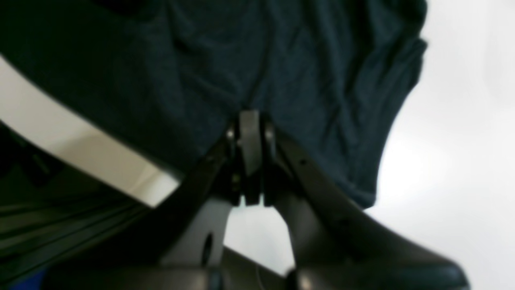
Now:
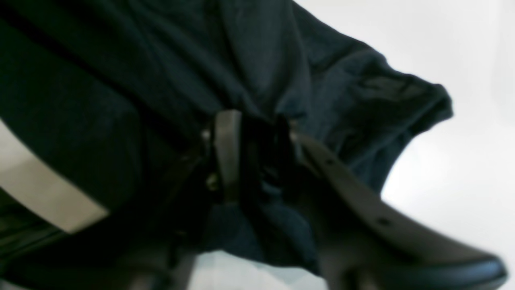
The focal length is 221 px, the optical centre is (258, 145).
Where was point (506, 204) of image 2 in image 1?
[510, 172]
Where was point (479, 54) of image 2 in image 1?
[478, 42]
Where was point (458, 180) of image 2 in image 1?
[466, 150]
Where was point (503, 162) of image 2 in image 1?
[504, 135]
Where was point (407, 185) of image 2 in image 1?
[422, 154]
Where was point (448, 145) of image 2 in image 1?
[455, 120]
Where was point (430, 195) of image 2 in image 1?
[442, 163]
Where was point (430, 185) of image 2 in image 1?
[442, 155]
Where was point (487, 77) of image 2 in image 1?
[486, 62]
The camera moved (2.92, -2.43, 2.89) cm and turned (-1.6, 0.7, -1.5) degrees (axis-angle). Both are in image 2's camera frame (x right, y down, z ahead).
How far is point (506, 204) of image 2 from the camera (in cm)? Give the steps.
Same point in image 1: (510, 172)
Lens distortion: too large to triangulate
Depth by eye ≈ 18.9 cm
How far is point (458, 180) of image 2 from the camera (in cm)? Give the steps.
Same point in image 1: (466, 150)
Lens distortion: small
With the camera's turn undone = (466, 150) rotated by (1.6, -0.7, 1.5) degrees = (461, 149)
Disparity in y = 149 - 180 = -31 px
Pixels from centre = 149 - 145 = 4 px
Depth = (focal length * move down - pixels from centre * move ahead) / disparity = (221 * (-2.43) - 4 * 2.89) / (-31) = (-537.03 - 11.56) / (-31) = -548.59 / (-31) = 17.7 cm
